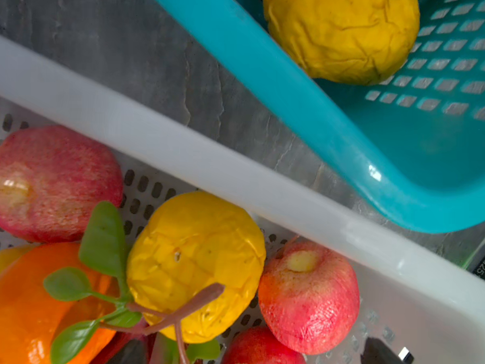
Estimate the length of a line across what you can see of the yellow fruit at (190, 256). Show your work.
True span: about 5.8 cm
Edges: (148, 222), (248, 303)
Span in pixels = sqrt((248 - 148)^2 + (303 - 222)^2) = 129 px
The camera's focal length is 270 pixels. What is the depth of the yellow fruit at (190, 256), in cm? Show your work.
Distance from the camera = focal length * true span / span in pixels = 270 * 5.8 / 129 = 12.1 cm
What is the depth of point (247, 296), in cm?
12.5
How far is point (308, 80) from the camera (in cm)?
7.6
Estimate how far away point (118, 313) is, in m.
0.120
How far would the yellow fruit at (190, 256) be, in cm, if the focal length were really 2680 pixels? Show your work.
Distance from the camera = focal length * true span / span in pixels = 2680 * 5.8 / 129 = 120.5 cm
